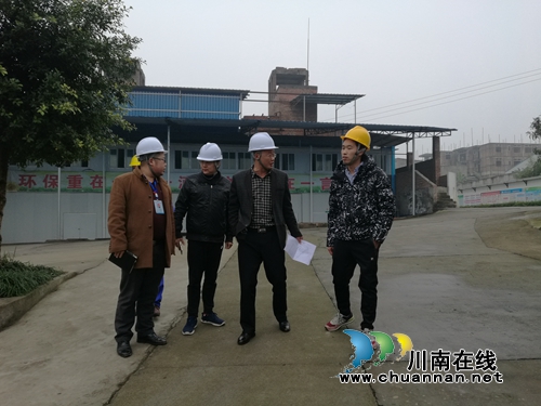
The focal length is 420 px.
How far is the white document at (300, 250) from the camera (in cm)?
368.0
